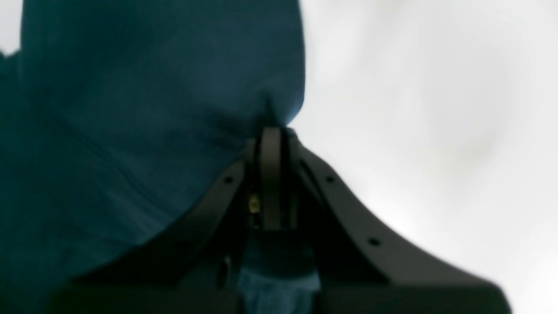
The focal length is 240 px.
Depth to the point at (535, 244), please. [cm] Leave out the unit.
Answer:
16.4
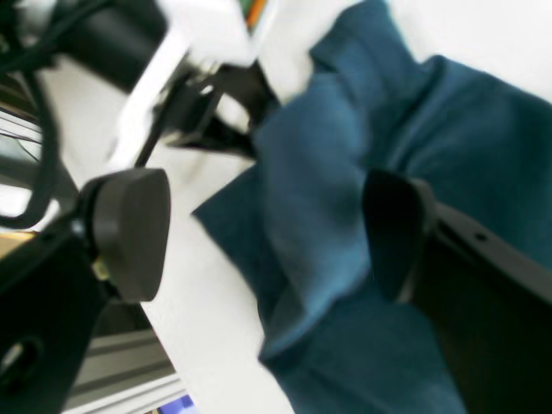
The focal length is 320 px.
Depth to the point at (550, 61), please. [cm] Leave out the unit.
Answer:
20.5
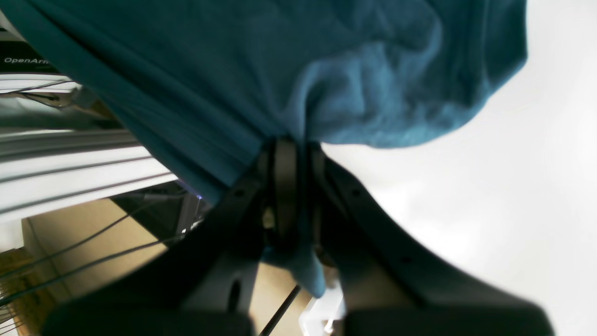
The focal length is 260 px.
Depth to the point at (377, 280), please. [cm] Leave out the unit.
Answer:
6.2
